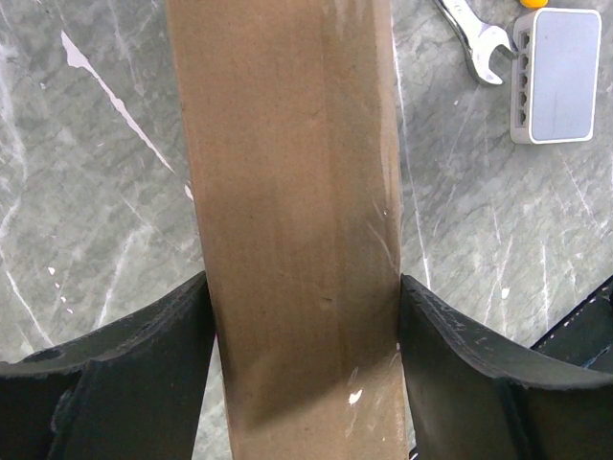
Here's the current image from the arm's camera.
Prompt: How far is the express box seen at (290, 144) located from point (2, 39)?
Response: It comes to 23.3 centimeters.

